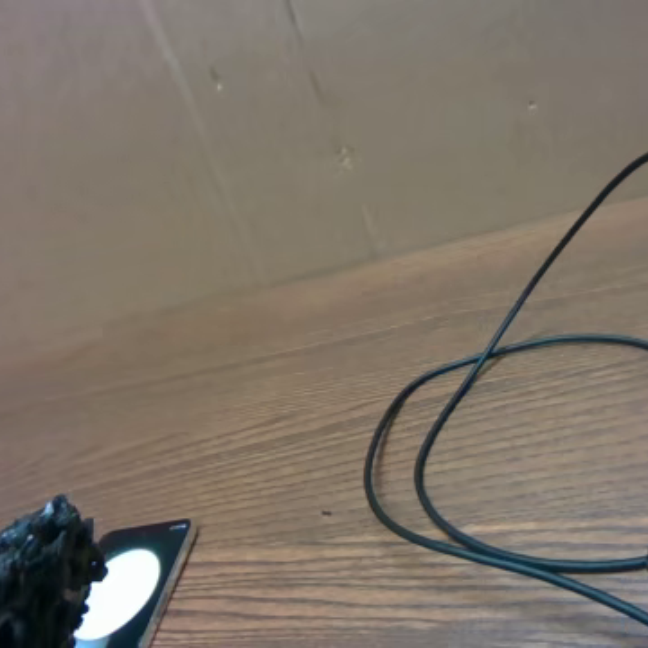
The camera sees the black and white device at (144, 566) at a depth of 0.348 meters.
